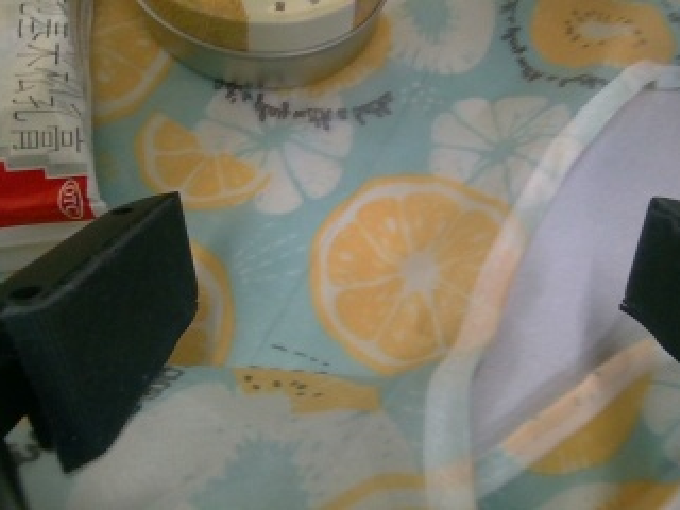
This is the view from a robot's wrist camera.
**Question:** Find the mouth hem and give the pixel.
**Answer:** 483,319

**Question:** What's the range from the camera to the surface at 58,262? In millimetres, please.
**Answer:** 65

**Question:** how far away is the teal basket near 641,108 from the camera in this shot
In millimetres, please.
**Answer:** Not in the image.

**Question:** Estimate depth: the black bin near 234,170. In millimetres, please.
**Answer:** No black bin in this image.

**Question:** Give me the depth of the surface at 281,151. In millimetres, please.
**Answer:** 120

